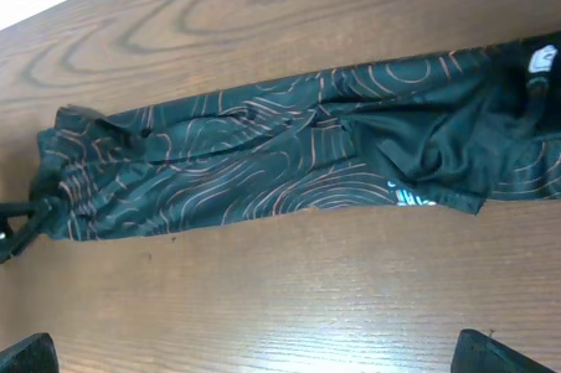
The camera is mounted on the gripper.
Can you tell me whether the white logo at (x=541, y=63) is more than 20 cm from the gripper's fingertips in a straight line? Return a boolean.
true
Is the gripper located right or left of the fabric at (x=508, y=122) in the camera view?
left
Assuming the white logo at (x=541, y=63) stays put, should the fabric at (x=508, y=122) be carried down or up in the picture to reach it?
up
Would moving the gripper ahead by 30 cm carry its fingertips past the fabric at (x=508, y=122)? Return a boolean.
true
